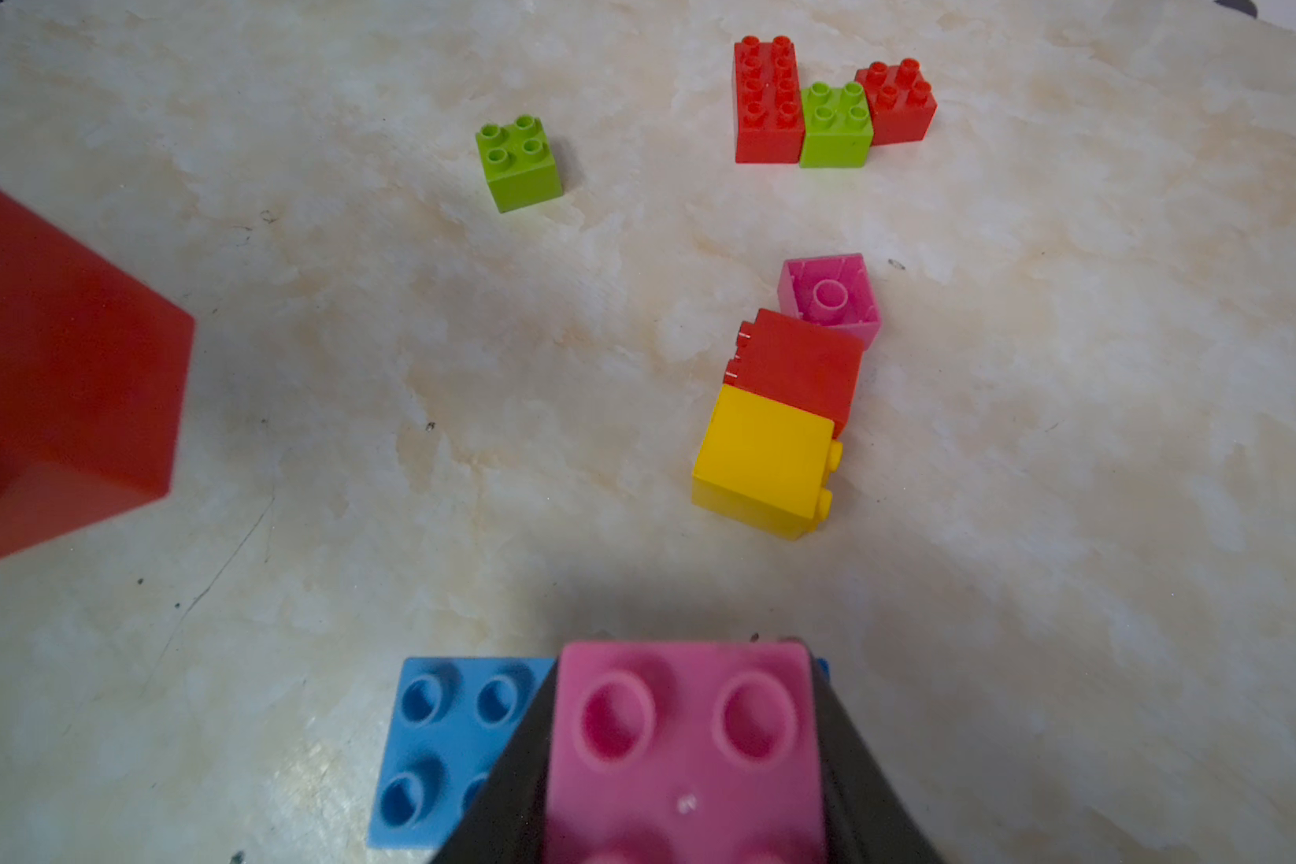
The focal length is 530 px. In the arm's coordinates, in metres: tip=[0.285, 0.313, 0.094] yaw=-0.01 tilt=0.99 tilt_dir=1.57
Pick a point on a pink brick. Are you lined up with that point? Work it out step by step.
Pink brick: at (686, 754)
Spot straight below the gripper: (688, 675)
Error right in the picture ~ 0.000 m
Error up in the picture ~ -0.009 m
Picture right, in the arm's axes = (cos(yaw), sin(yaw)) = (cos(-0.01), sin(-0.01)) = (1.000, -0.010)
Picture up, in the arm's axes = (-sin(yaw), cos(yaw)) = (0.010, 1.000)
Move = error right * picture right + error up * picture up = 0.000 * (1.000, -0.010) + (-0.009) * (0.010, 1.000) = (0.000, -0.009) m
Target = tip + move = (0.285, 0.313) + (0.000, -0.009) = (0.285, 0.304) m
Length of the move = sqrt(0.000**2 + (-0.009)**2) = 0.009 m
Lined up (within 0.02 m)? 0.009 < 0.02, so yes
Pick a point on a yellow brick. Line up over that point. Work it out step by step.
Yellow brick: at (770, 455)
Spot straight below the gripper: (688, 675)
Error right in the picture ~ 0.025 m
Error up in the picture ~ 0.059 m
Picture right, in the arm's axes = (cos(yaw), sin(yaw)) = (cos(-0.01), sin(-0.01)) = (1.000, -0.010)
Picture up, in the arm's axes = (-sin(yaw), cos(yaw)) = (0.010, 1.000)
Move = error right * picture right + error up * picture up = 0.025 * (1.000, -0.010) + 0.059 * (0.010, 1.000) = (0.026, 0.059) m
Target = tip + move = (0.285, 0.313) + (0.026, 0.059) = (0.311, 0.372) m
Length of the move = sqrt(0.026**2 + 0.059**2) = 0.064 m
Already lined up (within 0.02 m)? 0.064 >= 0.02, so no
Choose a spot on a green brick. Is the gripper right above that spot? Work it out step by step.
Green brick: at (523, 179)
Spot straight below the gripper: (688, 675)
Error right in the picture ~ -0.076 m
Error up in the picture ~ 0.189 m
Picture right, in the arm's axes = (cos(yaw), sin(yaw)) = (cos(-0.01), sin(-0.01)) = (1.000, -0.010)
Picture up, in the arm's axes = (-sin(yaw), cos(yaw)) = (0.010, 1.000)
Move = error right * picture right + error up * picture up = -0.076 * (1.000, -0.010) + 0.189 * (0.010, 1.000) = (-0.074, 0.190) m
Target = tip + move = (0.285, 0.313) + (-0.074, 0.190) = (0.211, 0.503) m
Length of the move = sqrt((-0.074)**2 + 0.190**2) = 0.204 m
Lined up (within 0.02 m)? 0.204 >= 0.02, so no
